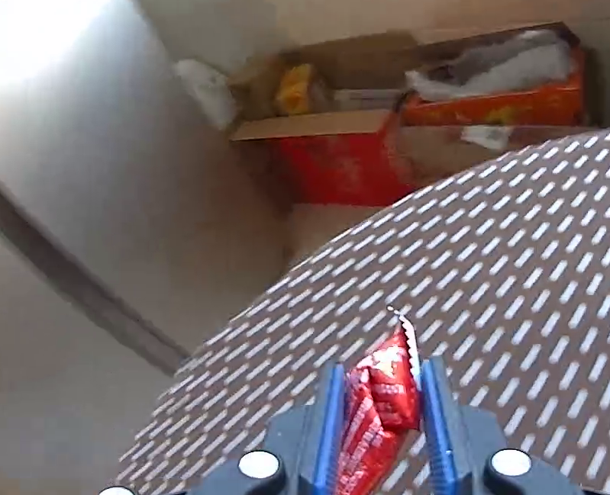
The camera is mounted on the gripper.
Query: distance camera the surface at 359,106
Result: 1123 millimeters
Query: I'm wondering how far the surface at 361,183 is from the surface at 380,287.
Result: 1038 millimeters
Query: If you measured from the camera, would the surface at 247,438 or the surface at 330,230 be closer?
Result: the surface at 247,438
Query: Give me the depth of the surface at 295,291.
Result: 243 millimeters
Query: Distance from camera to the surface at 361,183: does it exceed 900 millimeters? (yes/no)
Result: yes
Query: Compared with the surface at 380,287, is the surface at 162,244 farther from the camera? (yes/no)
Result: yes
